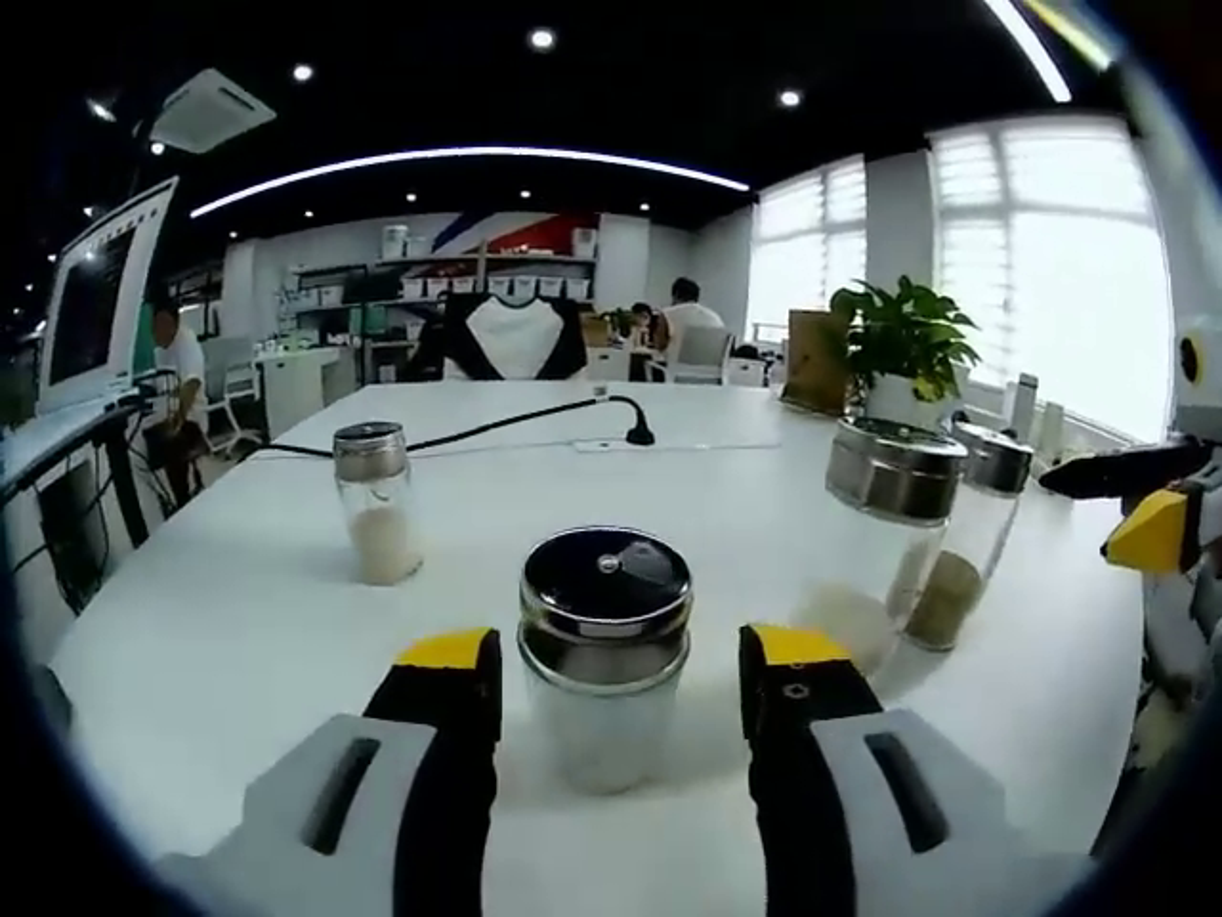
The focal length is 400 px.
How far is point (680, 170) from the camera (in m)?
3.093
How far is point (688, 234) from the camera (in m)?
5.065
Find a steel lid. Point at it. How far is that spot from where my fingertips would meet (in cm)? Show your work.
Where the fingertips would meet: pixel (617, 608), depth: about 12.4 cm
Steel lid: pixel (600, 583), depth: about 8.9 cm
Forward = object depth - fingertip depth = 8.9 - 12.4 = -3.5 cm
Right of the fingertips: about -0.3 cm
Down from the fingertips: about -2.1 cm
Distance = sqrt(forward^2 + right^2 + down^2) = sqrt((-3.5)^2 + (-0.3)^2 + (-2.1)^2) = 4.1 cm
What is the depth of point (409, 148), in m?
2.488
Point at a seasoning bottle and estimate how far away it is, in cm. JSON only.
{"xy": [892, 472], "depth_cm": 10.3}
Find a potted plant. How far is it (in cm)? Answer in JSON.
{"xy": [905, 342], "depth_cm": 68.0}
